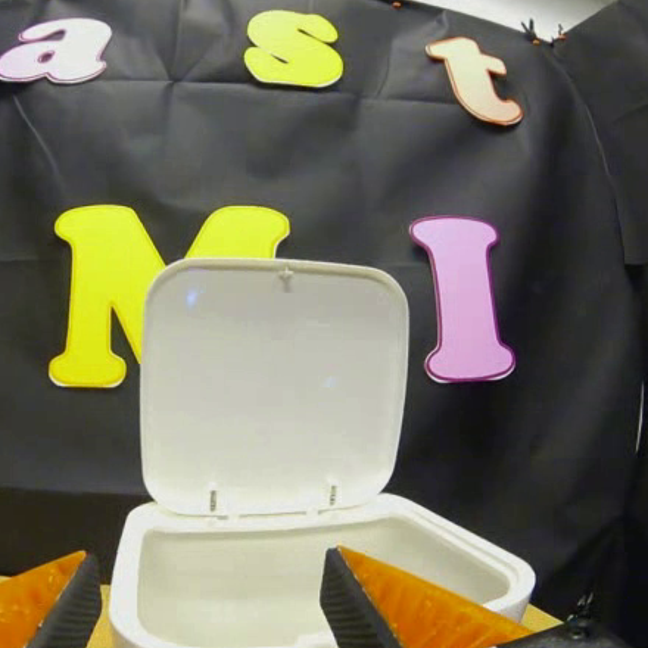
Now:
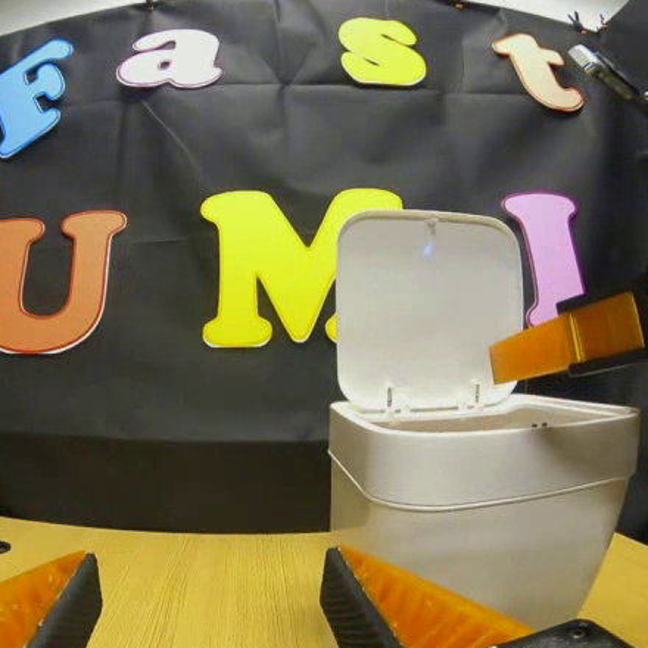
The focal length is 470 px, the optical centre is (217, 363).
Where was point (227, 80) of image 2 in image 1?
[111, 75]
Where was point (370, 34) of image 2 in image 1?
[284, 28]
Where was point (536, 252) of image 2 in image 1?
[444, 286]
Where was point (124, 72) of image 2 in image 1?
[1, 65]
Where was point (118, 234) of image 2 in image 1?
out of view
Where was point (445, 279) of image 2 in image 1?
[297, 345]
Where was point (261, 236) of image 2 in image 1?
[119, 259]
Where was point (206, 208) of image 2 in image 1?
[61, 224]
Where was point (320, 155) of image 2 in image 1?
[201, 165]
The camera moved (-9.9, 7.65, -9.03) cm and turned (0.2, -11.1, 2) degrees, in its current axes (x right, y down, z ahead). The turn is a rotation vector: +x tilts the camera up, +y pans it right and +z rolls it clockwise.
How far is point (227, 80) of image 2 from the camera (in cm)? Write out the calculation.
Match in image 1: (111, 75)
Lens distortion: too large to triangulate
Depth ≈ 82.9 cm
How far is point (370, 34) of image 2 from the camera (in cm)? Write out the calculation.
Match in image 1: (284, 28)
Lens distortion: too large to triangulate
Depth ≈ 80.4 cm
